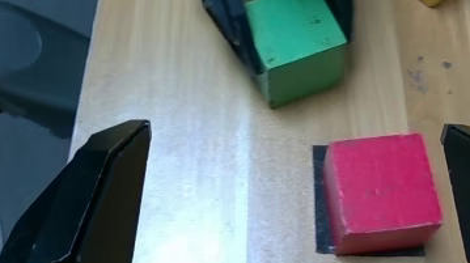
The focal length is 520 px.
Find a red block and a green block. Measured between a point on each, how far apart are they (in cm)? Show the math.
Red block: pixel (384, 207), depth: about 20.6 cm
Green block: pixel (296, 33), depth: about 25.0 cm
Gap across the image: about 8.3 cm
Depth gap = 25.0 - 20.6 = 4.4 cm
Distance = sqrt(gap across the image^2 + depth gap^2) = sqrt(8.3^2 + 4.4^2) = 9.4 cm
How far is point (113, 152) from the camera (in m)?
0.103
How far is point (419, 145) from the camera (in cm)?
21.8
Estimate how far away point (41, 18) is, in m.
0.453
